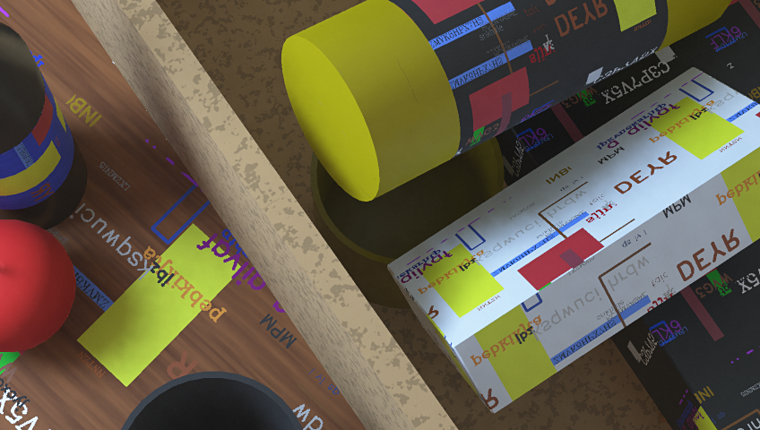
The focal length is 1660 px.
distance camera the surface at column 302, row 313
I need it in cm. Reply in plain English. The camera is 77.9 centimeters from the surface at column 302, row 313.
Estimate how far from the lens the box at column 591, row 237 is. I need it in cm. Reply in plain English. 68.8 centimeters or so.
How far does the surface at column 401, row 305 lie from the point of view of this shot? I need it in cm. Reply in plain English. The depth is 83.8 centimeters.
